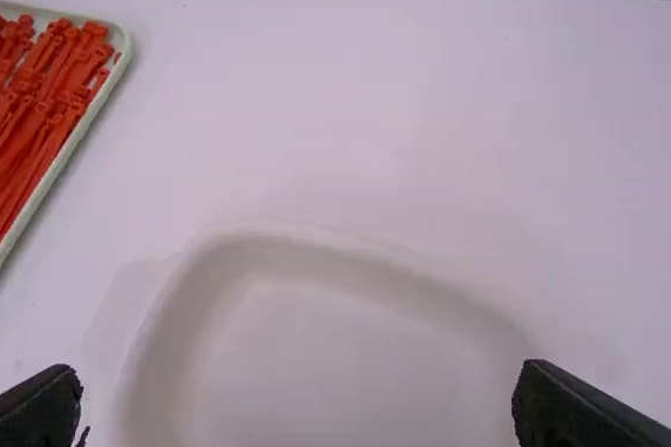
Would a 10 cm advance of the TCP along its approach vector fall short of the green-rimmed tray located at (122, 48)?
yes
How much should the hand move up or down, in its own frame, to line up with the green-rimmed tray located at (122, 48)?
3.8 cm up
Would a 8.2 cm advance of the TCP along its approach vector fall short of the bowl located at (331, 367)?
yes
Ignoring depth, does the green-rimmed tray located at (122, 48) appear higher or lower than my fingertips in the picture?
higher
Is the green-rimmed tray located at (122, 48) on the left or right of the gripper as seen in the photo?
left
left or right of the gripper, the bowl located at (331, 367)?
right
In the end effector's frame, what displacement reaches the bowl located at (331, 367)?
1.7 cm right, 10.0 cm down, 11.1 cm forward
